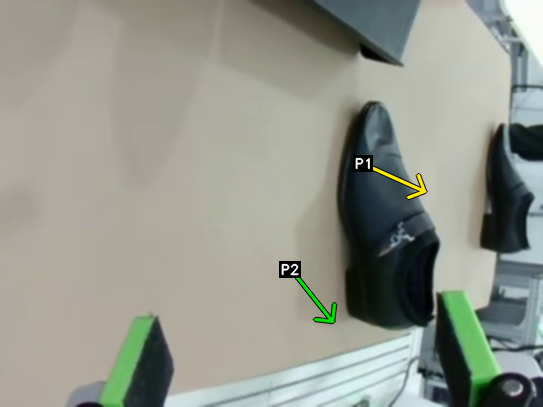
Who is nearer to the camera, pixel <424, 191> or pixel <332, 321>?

Pixel <332, 321>.

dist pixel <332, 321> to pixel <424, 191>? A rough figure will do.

28 cm.

